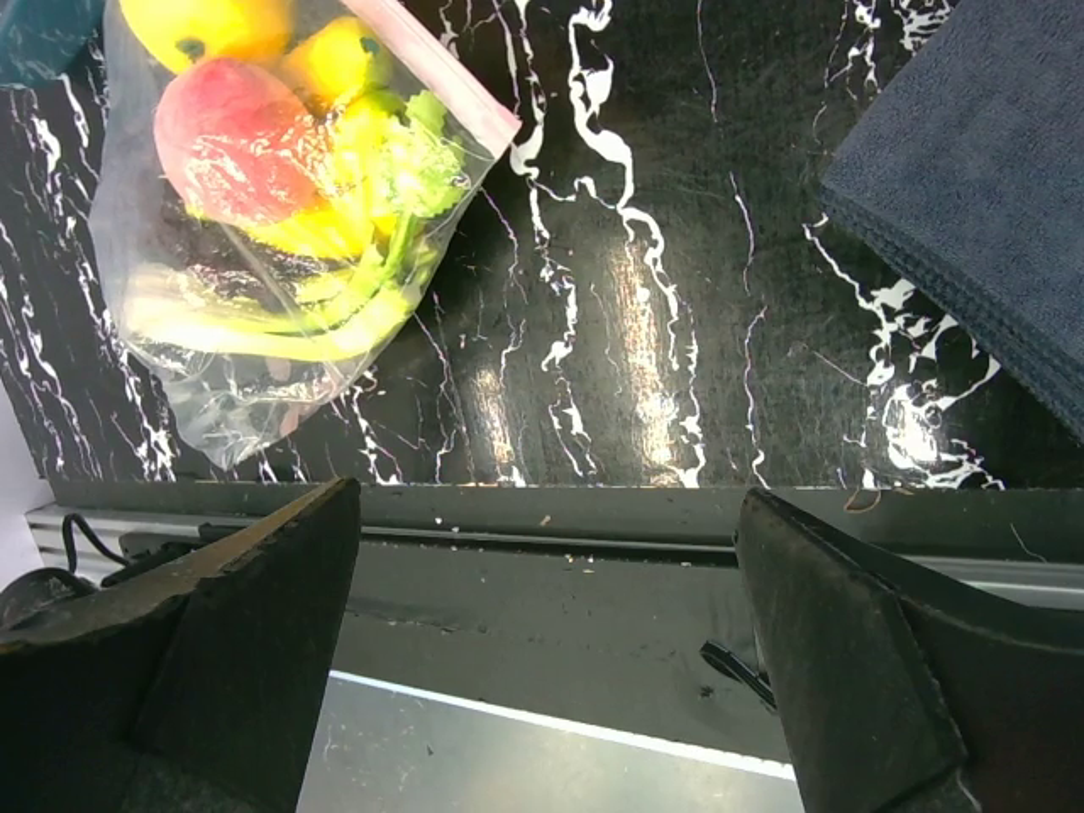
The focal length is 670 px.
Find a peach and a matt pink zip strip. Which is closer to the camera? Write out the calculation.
Peach: at (234, 134), depth ≈ 29.4 cm
Matt pink zip strip: at (486, 119), depth ≈ 25.6 cm
Depths: 25.6 < 29.4
Closer: matt pink zip strip
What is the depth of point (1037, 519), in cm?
27.5
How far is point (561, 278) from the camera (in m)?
0.34
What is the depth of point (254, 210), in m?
0.32
